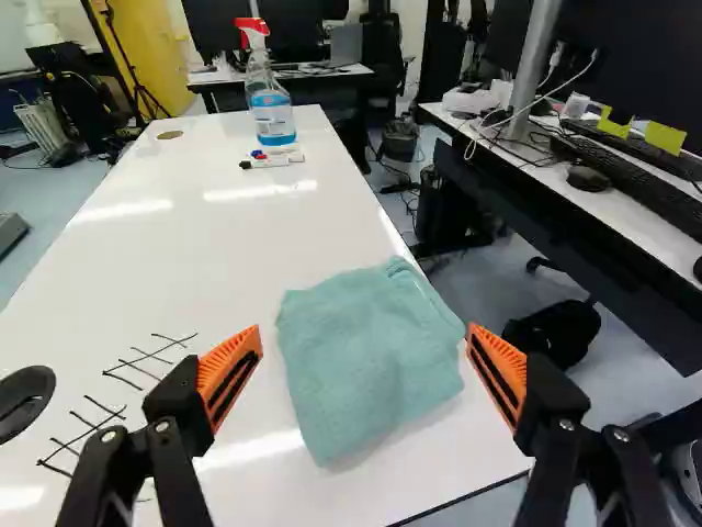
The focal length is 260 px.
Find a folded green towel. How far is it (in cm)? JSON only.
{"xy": [368, 357], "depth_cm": 25.3}
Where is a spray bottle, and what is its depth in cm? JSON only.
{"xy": [271, 93], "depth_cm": 66.5}
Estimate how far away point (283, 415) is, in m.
0.255
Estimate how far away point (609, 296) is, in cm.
54.2
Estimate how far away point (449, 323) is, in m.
0.277
